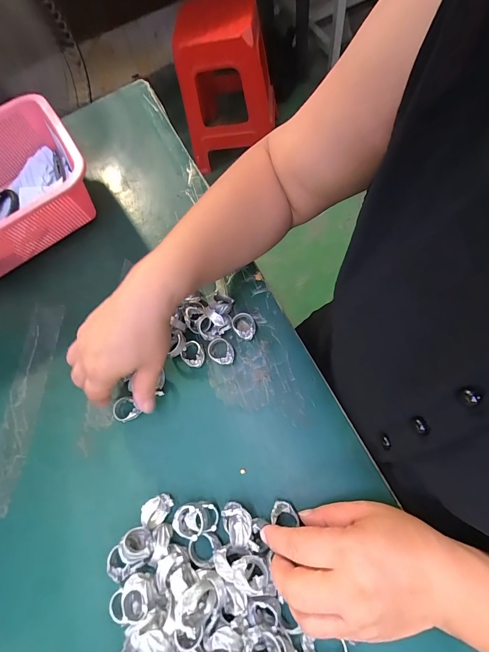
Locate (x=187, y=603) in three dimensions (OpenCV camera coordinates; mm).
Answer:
(-40, 197, 219)

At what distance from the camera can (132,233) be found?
0.439m

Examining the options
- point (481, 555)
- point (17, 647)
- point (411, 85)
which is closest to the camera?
point (411, 85)

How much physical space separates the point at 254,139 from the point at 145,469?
4.787ft

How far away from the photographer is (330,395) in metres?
0.302

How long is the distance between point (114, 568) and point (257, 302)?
11.14 inches

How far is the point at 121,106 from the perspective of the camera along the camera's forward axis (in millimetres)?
503

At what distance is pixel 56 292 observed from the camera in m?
0.416

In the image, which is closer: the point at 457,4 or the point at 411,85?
the point at 457,4

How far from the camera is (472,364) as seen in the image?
0.166m

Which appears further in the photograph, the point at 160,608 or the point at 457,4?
the point at 160,608

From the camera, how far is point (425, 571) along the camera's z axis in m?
0.192

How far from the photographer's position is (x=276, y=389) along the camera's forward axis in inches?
12.24

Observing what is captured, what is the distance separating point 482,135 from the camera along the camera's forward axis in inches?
6.02

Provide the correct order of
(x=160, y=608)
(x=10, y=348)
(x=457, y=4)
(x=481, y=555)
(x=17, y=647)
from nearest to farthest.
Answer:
1. (x=457, y=4)
2. (x=481, y=555)
3. (x=160, y=608)
4. (x=17, y=647)
5. (x=10, y=348)

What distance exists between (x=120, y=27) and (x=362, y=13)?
4.098 ft

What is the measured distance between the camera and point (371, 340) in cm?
22.7

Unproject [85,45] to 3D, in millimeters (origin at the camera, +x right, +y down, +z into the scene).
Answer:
(-698, -1234, 1356)

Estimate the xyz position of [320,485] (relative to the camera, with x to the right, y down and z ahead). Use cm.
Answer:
(6.7, 14.0, 27.1)

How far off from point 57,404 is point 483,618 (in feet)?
1.300

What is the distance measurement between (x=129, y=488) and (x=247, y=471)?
0.118 meters

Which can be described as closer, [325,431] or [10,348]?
[325,431]

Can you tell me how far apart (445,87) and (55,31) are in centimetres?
61.4
